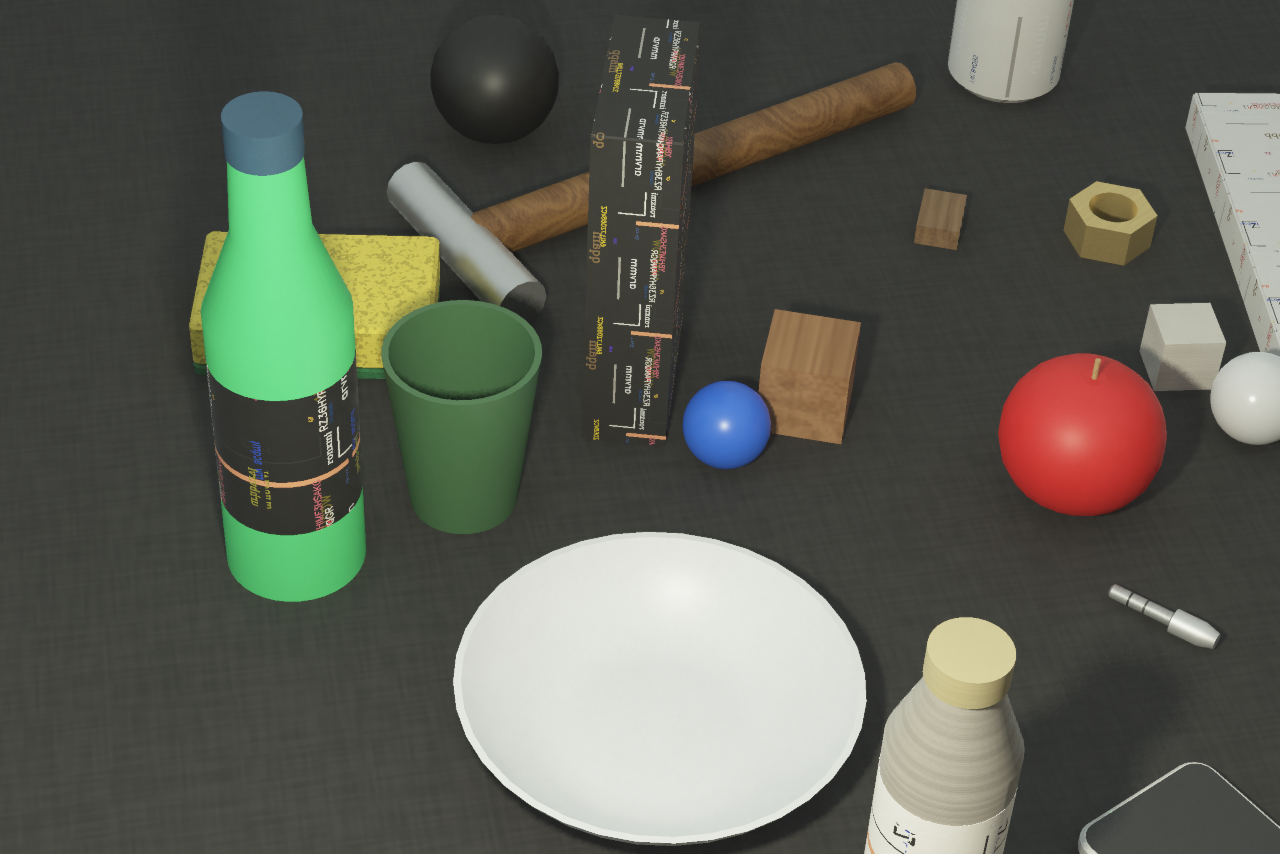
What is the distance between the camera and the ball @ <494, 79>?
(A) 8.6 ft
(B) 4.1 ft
B
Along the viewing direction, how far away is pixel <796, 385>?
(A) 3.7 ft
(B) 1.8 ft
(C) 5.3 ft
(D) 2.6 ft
A
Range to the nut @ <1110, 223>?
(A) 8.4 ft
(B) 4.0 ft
B
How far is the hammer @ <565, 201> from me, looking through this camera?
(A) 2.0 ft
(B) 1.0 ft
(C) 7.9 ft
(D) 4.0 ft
D
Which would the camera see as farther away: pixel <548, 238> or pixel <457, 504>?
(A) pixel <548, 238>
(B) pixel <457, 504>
A
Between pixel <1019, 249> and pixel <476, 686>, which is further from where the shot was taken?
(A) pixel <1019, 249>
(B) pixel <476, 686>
A
